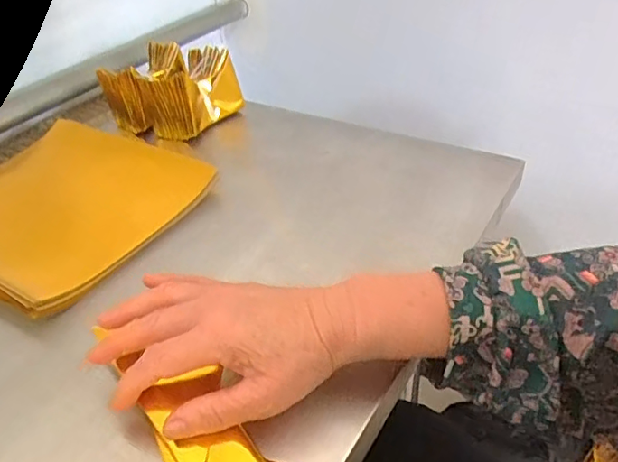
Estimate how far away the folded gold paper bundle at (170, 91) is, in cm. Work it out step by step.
Opposite edges: (102, 90), (241, 90)
Physical size ≈ 17.0 cm
Size in the image = 241 - 102 = 139 px
Focal length ≈ 540 px
Depth = focal length * physical size / size in the image = 540 * 17.0 / 139 = 66.0 cm
